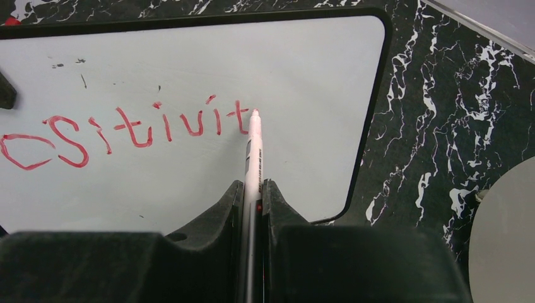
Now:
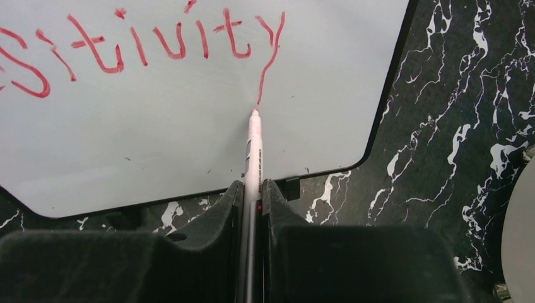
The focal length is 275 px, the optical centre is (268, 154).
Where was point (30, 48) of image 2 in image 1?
[81, 130]
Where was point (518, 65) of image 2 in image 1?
[461, 123]
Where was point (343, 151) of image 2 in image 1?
[328, 203]
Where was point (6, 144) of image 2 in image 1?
[39, 207]
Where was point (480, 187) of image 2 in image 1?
[445, 226]
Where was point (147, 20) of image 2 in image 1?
[176, 109]
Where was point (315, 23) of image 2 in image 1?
[303, 107]
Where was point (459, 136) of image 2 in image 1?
[423, 183]
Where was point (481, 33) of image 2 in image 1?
[429, 99]
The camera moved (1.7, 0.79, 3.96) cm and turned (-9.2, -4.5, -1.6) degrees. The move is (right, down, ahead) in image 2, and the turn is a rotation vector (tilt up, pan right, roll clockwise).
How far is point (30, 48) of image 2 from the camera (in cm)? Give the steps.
Same point in image 1: (81, 130)
Lens distortion: small
Without the rotation = (81, 130) rotated by (9.2, 4.5, 1.6) degrees = (108, 82)
Disparity in x = 108 - 30 = 78 px
Pixels from centre = 108 - 268 = -160 px
Depth = (focal length × move right - pixels from centre × move ahead) / disparity = (275 × 1.7 - (-160) × 3.96) / 78 = (467.5 - (-633.6)) / 78 = 1101.1 / 78 = 14.1 cm
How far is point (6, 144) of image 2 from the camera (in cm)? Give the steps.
Same point in image 1: (39, 207)
Lens distortion: small
Without the rotation = (39, 207) rotated by (9.2, 4.5, 1.6) degrees = (76, 155)
Disparity in x = 76 - 6 = 70 px
Pixels from centre = 76 - 268 = -192 px
Depth = (focal length × move right - pixels from centre × move ahead) / disparity = (275 × 1.7 - (-192) × 3.96) / 70 = (467.5 - (-760.32)) / 70 = 1227.82 / 70 = 17.5 cm
